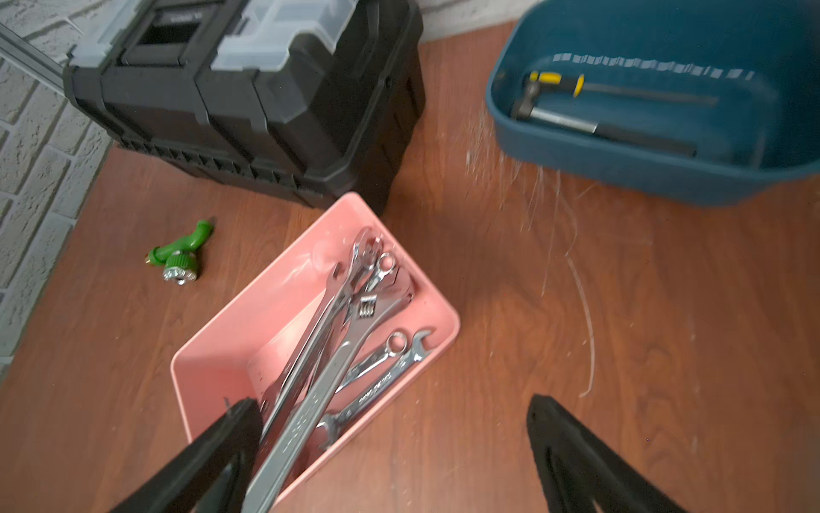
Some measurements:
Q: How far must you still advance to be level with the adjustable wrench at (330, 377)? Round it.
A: Estimated 5 inches.
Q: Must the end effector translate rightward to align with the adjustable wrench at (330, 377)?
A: no
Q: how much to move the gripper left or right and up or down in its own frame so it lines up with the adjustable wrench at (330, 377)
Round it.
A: Go 2 inches left and 4 inches down.
